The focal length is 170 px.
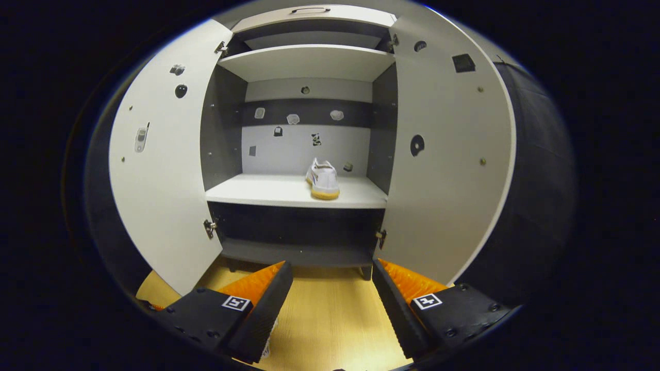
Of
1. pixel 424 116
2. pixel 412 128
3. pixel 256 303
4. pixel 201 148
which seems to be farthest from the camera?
pixel 201 148

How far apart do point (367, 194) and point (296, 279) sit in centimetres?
38.2

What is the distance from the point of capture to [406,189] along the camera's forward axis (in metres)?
0.278

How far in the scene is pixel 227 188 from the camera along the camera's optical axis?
389 mm

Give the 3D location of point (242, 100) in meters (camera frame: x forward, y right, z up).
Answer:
(0.463, -0.335, 0.385)

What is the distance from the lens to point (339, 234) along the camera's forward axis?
53.7 centimetres

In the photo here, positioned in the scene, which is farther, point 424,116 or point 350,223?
point 350,223

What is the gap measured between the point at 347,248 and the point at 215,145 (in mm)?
523

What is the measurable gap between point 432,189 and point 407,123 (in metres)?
0.150

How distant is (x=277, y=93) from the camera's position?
0.488 metres

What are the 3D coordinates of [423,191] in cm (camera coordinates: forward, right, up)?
(22.4, 14.1, -0.2)

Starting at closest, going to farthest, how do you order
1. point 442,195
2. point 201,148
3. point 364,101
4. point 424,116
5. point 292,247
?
point 442,195, point 424,116, point 201,148, point 292,247, point 364,101

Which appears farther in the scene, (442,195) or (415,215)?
(415,215)

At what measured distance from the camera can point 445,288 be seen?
0.067 meters

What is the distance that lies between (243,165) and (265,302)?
2.049 ft

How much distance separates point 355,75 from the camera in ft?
1.443

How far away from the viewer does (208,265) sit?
0.298 m

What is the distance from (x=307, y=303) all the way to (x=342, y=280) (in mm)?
150

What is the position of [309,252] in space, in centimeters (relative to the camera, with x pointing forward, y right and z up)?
(43.7, -6.4, -20.3)

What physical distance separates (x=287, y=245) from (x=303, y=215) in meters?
0.192

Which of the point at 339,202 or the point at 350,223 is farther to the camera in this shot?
the point at 350,223

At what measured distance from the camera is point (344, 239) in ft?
1.666

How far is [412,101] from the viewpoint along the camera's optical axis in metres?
0.227
